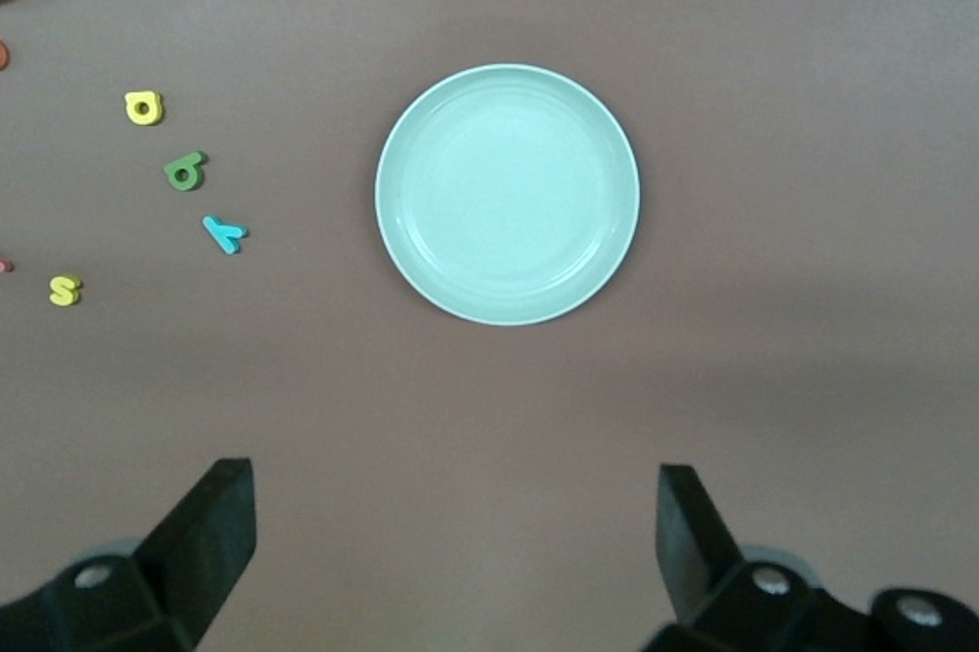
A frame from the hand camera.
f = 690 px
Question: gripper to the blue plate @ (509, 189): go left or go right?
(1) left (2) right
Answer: (2) right

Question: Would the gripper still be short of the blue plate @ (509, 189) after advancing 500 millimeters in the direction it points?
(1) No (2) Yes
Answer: (1) No

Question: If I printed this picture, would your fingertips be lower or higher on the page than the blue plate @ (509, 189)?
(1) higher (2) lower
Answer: (2) lower

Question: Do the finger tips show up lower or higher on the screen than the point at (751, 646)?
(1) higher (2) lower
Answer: (1) higher

